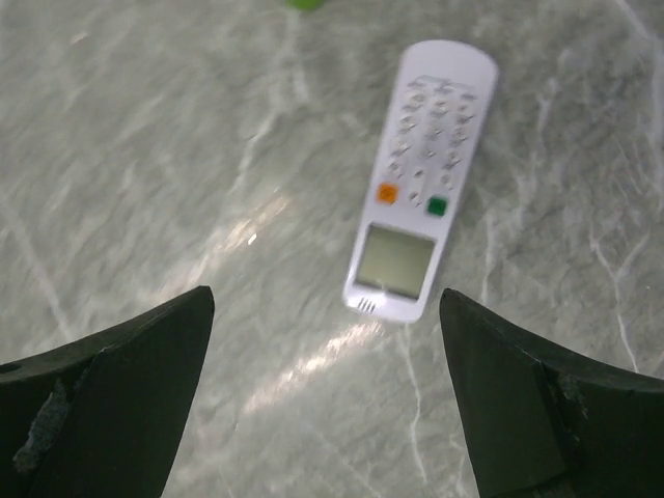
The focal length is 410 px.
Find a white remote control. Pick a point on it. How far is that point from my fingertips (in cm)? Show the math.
Where the fingertips would meet: pixel (325, 297), depth ≈ 14.9 cm
White remote control: pixel (446, 80), depth ≈ 19.8 cm
Forward = object depth - fingertip depth = 19.8 - 14.9 = 4.9 cm
Right of the fingertips ≈ 5.7 cm
Down from the fingertips ≈ -10.0 cm
Straight-line distance = √(forward² + right² + down²) = √(4.9² + 5.7² + (-10.0)²) = 12.5 cm
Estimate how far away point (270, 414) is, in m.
0.28
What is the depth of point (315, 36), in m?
0.22
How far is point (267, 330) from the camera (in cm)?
26.3
